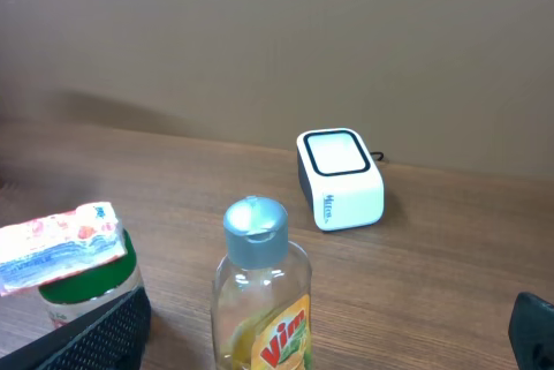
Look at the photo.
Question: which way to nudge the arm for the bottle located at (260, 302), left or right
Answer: left

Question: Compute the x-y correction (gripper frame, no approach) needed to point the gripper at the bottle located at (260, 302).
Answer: 0.035 m to the left and 0.064 m down

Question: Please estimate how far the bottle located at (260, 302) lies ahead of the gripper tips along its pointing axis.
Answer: 0.070 m

